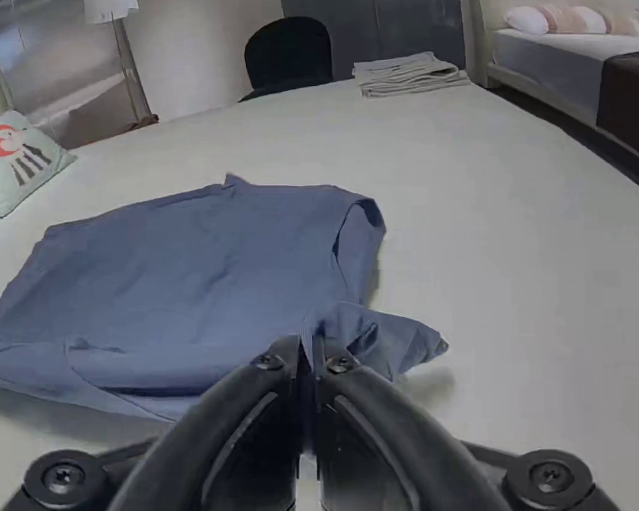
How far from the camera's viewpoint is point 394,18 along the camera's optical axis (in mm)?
2154

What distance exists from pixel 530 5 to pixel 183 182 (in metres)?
2.827

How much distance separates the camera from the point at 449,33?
221.6 cm

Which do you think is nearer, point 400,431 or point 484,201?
point 400,431

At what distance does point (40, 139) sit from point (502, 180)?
1.427 m

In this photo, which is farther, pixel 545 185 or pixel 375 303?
pixel 545 185

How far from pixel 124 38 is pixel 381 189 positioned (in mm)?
2862

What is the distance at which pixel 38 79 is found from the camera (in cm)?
131.3

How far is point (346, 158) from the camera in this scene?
560 millimetres

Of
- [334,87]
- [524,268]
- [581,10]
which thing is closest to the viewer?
[524,268]

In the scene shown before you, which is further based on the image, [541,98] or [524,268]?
[541,98]

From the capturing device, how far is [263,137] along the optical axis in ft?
2.414

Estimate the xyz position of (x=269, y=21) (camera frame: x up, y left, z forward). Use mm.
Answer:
(1772, 392, 2141)

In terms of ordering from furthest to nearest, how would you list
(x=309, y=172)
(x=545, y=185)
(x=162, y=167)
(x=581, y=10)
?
(x=581, y=10)
(x=162, y=167)
(x=309, y=172)
(x=545, y=185)

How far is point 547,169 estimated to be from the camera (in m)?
0.412

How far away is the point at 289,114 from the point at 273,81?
94.9 cm

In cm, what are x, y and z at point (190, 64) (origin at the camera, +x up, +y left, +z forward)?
(150.0, 105.6, 229.2)

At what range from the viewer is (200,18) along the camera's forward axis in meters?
2.074

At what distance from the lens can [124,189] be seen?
2.193 ft

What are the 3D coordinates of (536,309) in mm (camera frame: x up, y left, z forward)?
(-55, -188, 258)

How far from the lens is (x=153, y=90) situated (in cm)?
238.9

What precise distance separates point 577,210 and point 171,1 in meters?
2.907

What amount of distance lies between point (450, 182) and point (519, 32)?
2.305 meters
